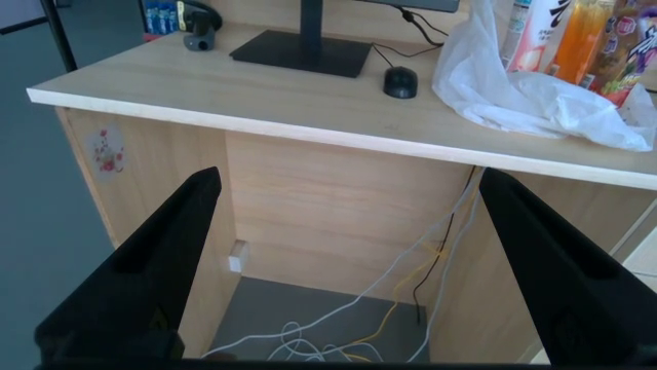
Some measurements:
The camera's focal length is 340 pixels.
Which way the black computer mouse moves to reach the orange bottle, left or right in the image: right.
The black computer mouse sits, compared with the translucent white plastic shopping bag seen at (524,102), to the left in the photo.
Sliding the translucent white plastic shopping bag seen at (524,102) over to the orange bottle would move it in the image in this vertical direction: up.
